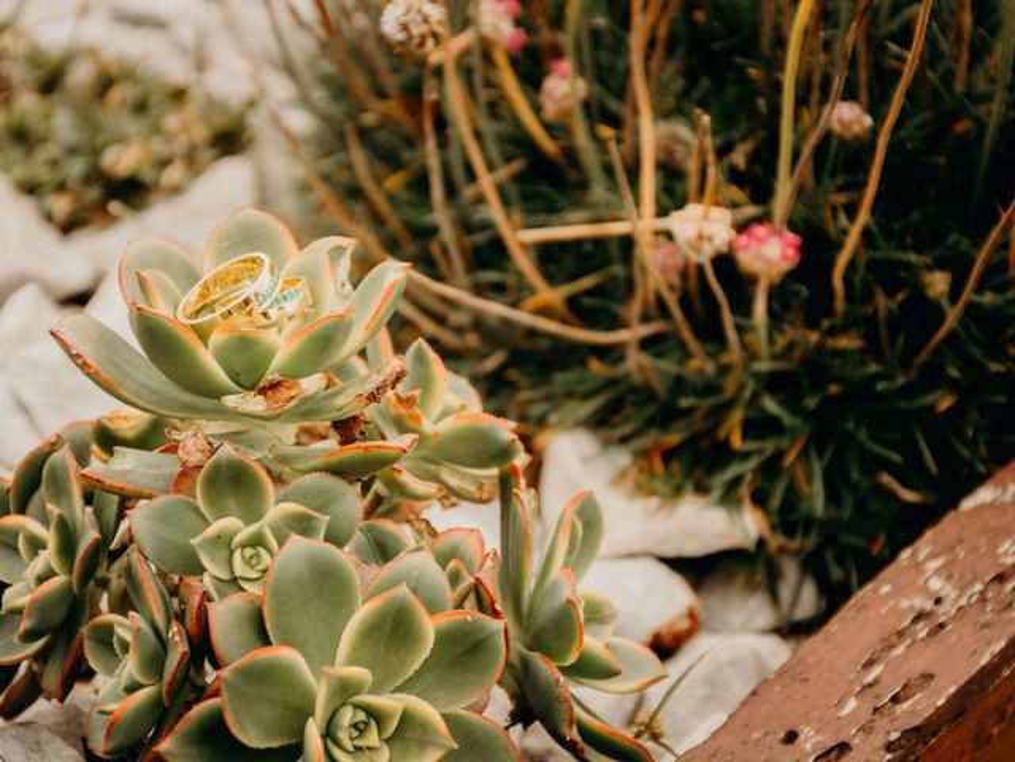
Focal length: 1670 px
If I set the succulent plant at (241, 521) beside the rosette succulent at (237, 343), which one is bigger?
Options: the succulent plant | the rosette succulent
the rosette succulent
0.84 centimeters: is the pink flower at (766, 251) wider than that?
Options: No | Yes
Yes
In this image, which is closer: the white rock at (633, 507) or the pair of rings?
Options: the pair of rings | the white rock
the pair of rings
